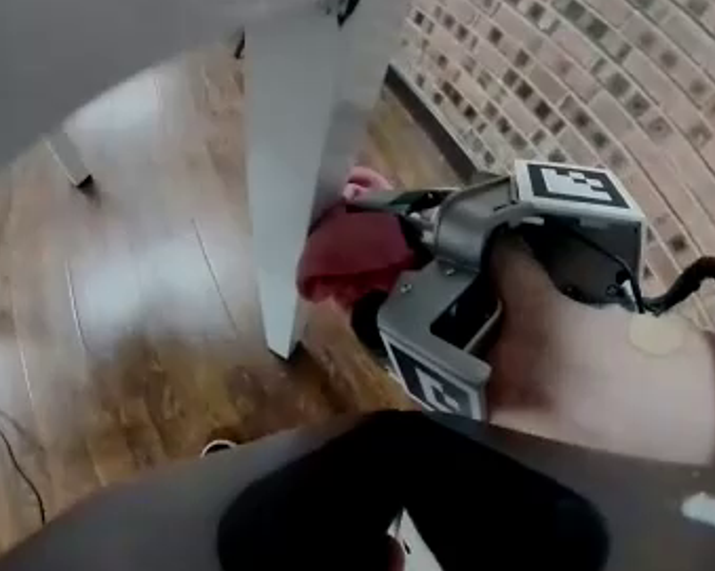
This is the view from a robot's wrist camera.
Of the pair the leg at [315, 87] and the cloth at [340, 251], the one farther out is the cloth.
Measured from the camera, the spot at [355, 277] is 19.8 cm away.
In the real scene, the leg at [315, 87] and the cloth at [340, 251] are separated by 9.7 cm, point to point.
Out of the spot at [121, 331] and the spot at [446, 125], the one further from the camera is the spot at [446, 125].
